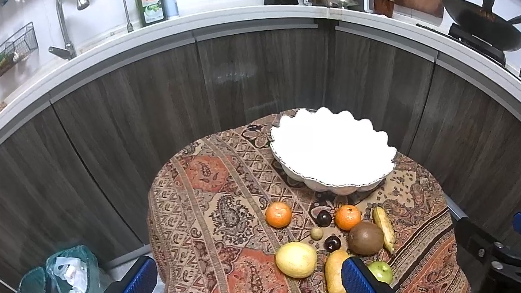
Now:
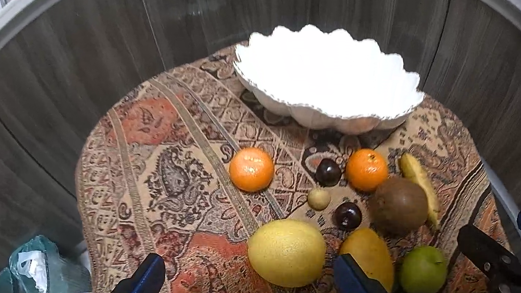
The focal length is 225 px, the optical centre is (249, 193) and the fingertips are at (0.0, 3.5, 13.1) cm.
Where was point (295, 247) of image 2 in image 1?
[300, 255]
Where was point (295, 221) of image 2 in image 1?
[302, 244]
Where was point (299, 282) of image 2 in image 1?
[302, 274]
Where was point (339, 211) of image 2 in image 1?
[327, 240]
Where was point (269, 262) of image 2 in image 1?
[286, 265]
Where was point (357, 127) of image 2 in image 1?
[343, 191]
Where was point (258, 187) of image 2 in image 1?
[282, 225]
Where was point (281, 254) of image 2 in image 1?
[293, 258]
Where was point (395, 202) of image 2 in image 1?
[359, 236]
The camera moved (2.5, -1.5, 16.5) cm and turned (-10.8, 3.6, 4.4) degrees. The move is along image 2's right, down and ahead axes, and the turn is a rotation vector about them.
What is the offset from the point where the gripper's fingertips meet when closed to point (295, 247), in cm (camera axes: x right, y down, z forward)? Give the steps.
Same point in image 1: (300, 255)
Lens distortion: too large to triangulate
Depth: about 15.3 cm
Right of the camera = (x - centre x) * depth / focal length = (295 - 249) * 15.3 / 225 = 3.1 cm
Down from the camera = (y - centre y) * depth / focal length = (247 - 193) * 15.3 / 225 = 3.7 cm
From the fingertips = (right, down, depth) - fingertips = (3.1, 3.7, 15.3) - (0.0, 3.5, 13.1) = (3.1, 0.2, 2.2) cm
If I closed now, would that point be between the fingertips? no
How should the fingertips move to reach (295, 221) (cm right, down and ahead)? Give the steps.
Same point in image 1: (302, 244)
Lens distortion: too large to triangulate
Depth: about 16.9 cm
Right of the camera: about 3.6 cm
Down from the camera: about 2.2 cm
From the fingertips = (right, down, depth) - fingertips = (3.6, 2.2, 16.9) - (0.0, 3.5, 13.1) = (3.6, -1.3, 3.8) cm
If I closed now, would that point be between the fingertips? no
